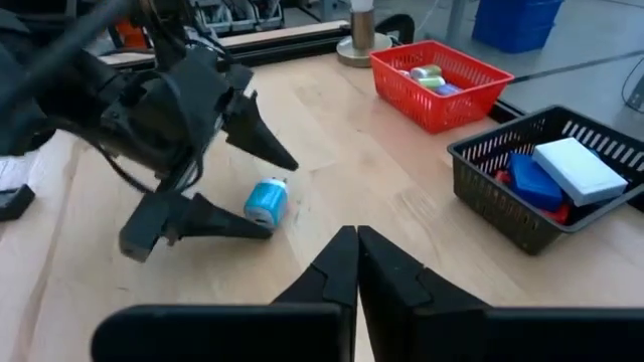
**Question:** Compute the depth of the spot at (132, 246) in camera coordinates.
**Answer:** 19.7cm

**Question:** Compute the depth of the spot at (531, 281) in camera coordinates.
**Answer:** 24.2cm

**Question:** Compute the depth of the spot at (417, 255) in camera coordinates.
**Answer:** 26.2cm

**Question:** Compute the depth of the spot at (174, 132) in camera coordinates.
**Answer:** 22.3cm

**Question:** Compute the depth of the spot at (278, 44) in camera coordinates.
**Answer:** 60.9cm

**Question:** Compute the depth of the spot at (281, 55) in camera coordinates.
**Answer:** 57.7cm

